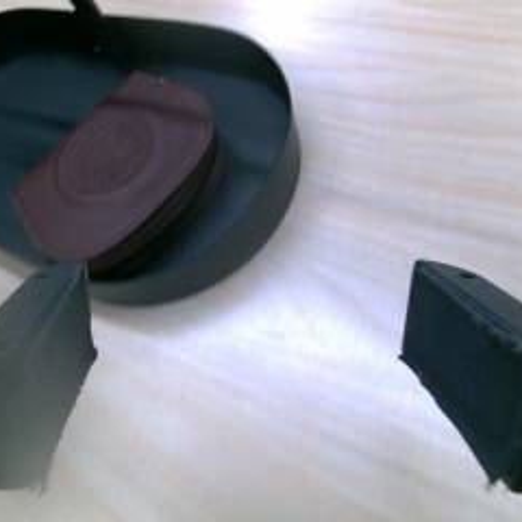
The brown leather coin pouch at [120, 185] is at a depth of 22.1 centimetres.
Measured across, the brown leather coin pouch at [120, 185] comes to 10.3 centimetres.
